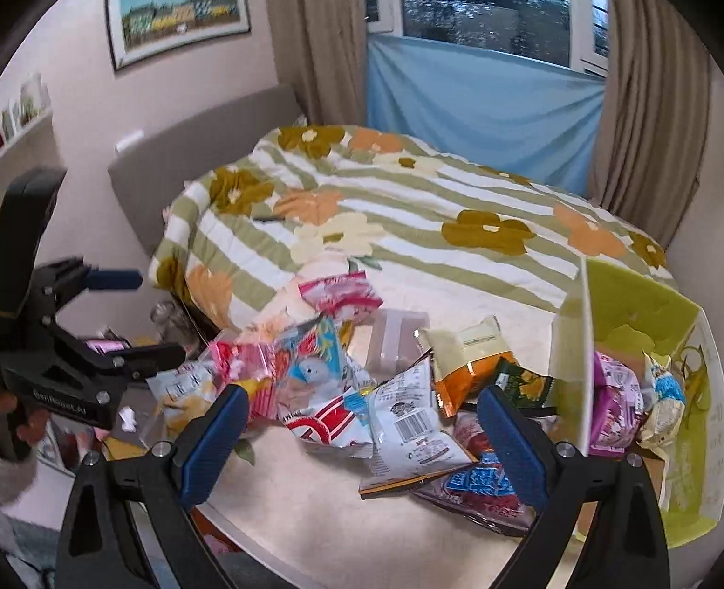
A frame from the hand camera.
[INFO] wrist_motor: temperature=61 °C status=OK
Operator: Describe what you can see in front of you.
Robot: A pale table in a bedroom holds a pile of colourful snack-like packets, with a yellow-green container holding more packets on the right. Behind it is a bed with a striped, flowered cover, and a window with brown curtains and a blue cloth across its lower part. Black gripper parts with blue pads show in the foreground, and another black device is at the left edge.
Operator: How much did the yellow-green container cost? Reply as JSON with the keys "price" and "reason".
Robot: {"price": null, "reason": "The photo can't show what the container cost."}
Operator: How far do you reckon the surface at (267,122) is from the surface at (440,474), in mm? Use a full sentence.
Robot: The distance of the surface at (267,122) from the surface at (440,474) is about 1550 mm.
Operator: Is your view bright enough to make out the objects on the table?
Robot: Yes, the table is lit well enough to make out the packets on it.
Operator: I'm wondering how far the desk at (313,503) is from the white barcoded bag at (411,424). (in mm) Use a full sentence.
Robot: The distance from the white barcoded bag at (411,424) to the desk at (313,503) is 135 mm.
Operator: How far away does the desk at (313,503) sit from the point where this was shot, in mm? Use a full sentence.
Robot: The camera sees the desk at (313,503) at a depth of 223 mm.
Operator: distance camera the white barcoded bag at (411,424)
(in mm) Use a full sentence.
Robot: The estimated depth of the white barcoded bag at (411,424) from the camera is 211 mm.
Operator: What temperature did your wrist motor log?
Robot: 61 °C
